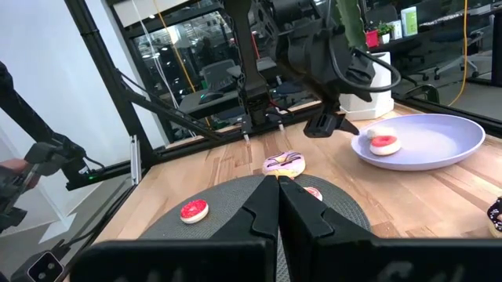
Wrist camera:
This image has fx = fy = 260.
Compared with the jaws, the donut @ (285, 164) is off to the right.
The remaining forward travel before the fingers are even with the donut @ (285, 164) is 33.0 cm.
